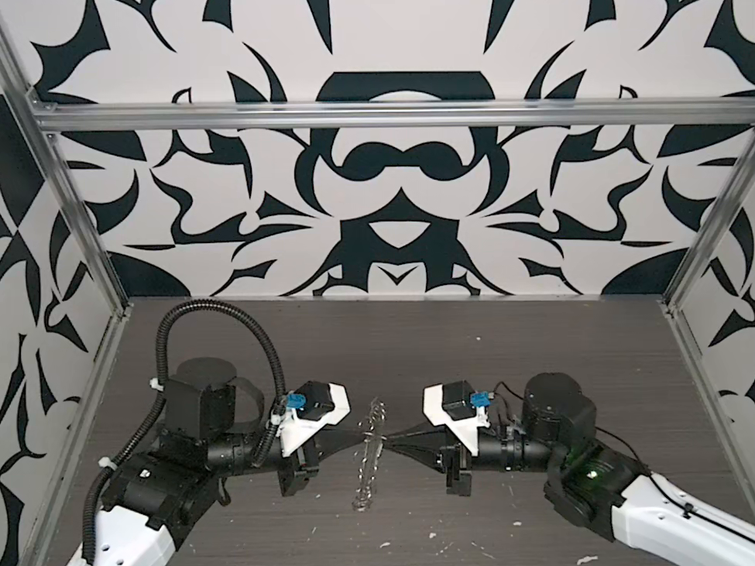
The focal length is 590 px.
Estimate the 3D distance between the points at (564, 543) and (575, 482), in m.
0.362
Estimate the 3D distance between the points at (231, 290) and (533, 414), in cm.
84.1
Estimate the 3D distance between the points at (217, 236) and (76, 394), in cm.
40.6
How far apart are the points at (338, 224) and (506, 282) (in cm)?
37.4
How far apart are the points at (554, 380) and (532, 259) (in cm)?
67.3
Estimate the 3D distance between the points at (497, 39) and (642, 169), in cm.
37.6
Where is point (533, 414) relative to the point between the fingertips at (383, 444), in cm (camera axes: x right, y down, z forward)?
15.0, -4.2, -8.7
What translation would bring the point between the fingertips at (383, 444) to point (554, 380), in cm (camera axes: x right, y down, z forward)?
17.3, -7.7, -8.2
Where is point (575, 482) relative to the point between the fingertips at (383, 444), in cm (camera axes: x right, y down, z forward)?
19.3, 2.7, -8.5
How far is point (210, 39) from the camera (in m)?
0.870
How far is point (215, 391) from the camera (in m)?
0.556
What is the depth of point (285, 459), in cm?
62.3
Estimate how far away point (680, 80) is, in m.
0.935
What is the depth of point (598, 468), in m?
0.603
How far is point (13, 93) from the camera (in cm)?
89.9
